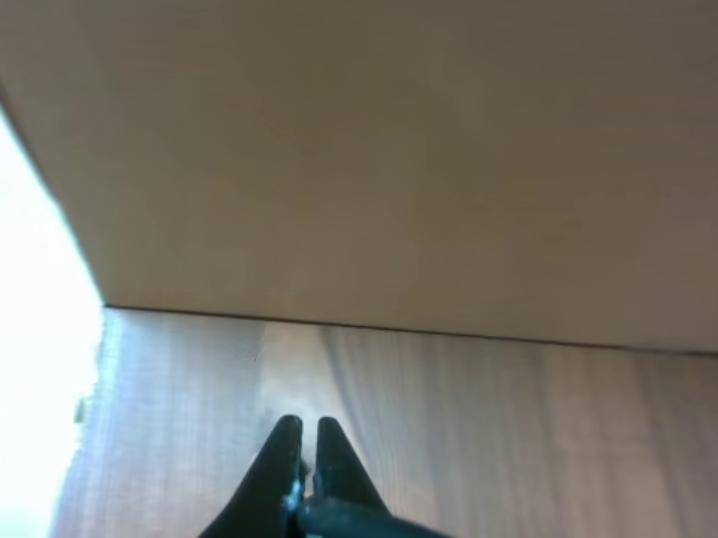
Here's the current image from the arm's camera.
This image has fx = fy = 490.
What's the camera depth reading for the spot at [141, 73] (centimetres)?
20.6 cm.
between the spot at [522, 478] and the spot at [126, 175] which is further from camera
The spot at [522, 478].
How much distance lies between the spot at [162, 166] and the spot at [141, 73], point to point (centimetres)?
6.5 cm.
